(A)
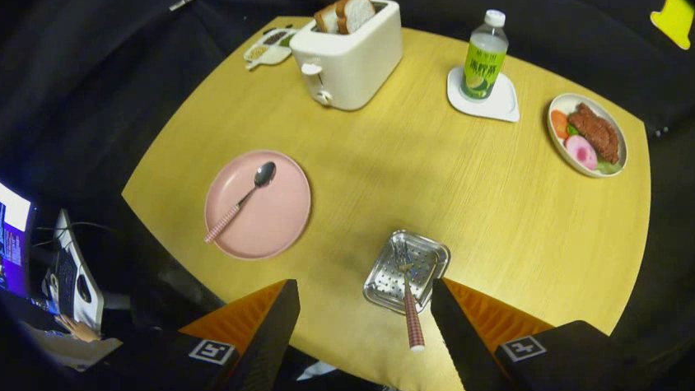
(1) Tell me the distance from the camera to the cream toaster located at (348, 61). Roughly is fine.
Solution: Depth: 35 cm.
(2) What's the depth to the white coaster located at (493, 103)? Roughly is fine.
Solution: 41 cm or so.
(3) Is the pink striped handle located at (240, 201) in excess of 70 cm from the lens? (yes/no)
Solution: no
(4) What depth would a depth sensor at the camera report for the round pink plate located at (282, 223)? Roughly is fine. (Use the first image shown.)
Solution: 42 cm or so.
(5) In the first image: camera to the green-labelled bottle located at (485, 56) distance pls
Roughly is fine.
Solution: I'd estimate 31 cm.
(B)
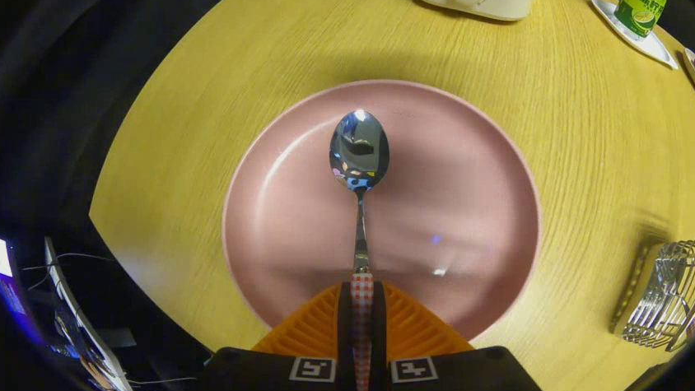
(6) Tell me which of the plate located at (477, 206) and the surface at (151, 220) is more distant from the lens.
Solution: The surface at (151, 220), I'd say.
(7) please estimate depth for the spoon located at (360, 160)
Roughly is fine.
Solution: 17 cm or so.
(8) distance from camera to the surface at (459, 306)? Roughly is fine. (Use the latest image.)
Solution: That's 14 cm.
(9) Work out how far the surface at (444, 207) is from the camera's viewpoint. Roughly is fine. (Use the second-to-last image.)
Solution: 38 cm from the camera.
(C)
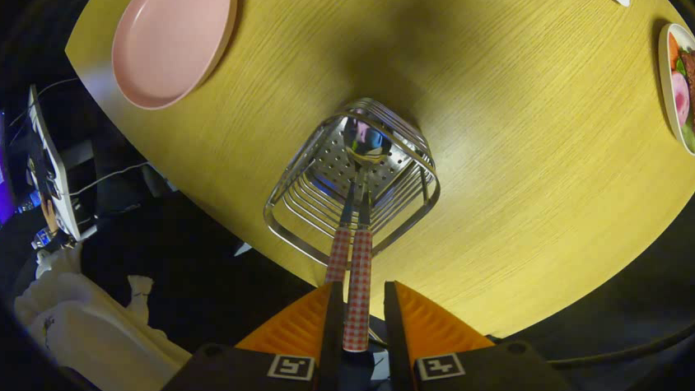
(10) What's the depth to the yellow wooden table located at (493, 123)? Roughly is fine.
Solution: The camera is 19 cm from the yellow wooden table located at (493, 123).
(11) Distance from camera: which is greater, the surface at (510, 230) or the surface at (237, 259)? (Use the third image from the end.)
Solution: That's the surface at (237, 259).
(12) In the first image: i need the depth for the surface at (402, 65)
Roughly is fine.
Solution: Estimated at 50 cm.
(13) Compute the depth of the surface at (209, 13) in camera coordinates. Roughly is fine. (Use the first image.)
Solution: It's 70 cm away.
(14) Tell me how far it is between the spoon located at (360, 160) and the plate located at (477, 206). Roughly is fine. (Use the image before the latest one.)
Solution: About 8 cm apart.
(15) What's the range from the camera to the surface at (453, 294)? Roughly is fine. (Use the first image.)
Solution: Looks like 12 cm.
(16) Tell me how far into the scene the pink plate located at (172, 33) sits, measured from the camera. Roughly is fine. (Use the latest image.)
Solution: Somewhere near 19 cm.
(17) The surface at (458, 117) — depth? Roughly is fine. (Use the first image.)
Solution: I'd estimate 43 cm.
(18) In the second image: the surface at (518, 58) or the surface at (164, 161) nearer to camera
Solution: The surface at (518, 58), I think.
